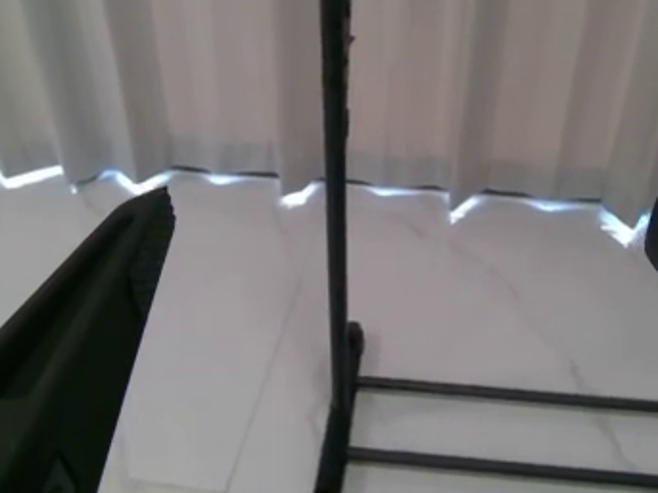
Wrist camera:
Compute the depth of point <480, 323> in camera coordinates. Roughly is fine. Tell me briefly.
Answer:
Around 4 feet.
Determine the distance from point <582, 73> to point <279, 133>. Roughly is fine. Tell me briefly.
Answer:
About 2 feet apart.
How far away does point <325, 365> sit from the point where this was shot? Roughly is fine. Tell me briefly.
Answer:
Looks like 4 feet.
